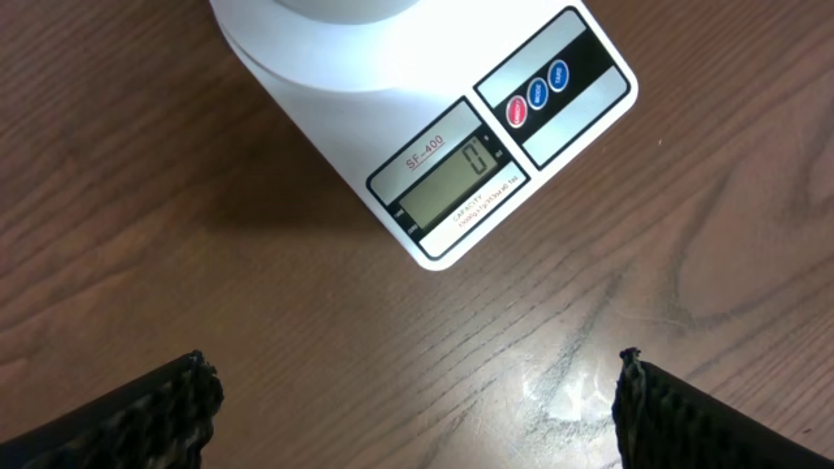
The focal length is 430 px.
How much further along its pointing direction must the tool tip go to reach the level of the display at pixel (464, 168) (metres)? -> 0.139m
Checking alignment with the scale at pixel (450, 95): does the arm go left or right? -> right
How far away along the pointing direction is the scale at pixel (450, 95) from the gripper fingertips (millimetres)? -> 151mm
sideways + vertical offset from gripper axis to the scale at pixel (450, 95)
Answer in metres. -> 0.015m right, then 0.041m up
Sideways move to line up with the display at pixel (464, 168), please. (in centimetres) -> 2.3cm right
